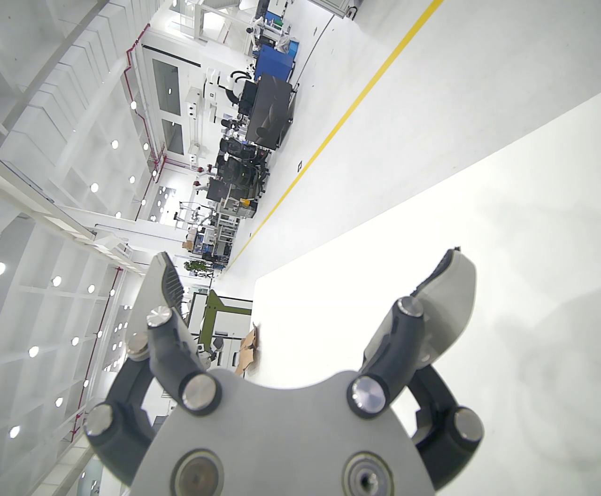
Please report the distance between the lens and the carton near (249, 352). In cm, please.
72.3 cm.

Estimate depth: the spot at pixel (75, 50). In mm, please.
3433 mm.

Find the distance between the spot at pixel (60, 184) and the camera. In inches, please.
151.8 in.

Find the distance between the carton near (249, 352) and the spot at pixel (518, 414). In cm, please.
70.8 cm.

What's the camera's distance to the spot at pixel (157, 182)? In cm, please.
626.7 cm.

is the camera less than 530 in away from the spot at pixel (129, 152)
Yes.

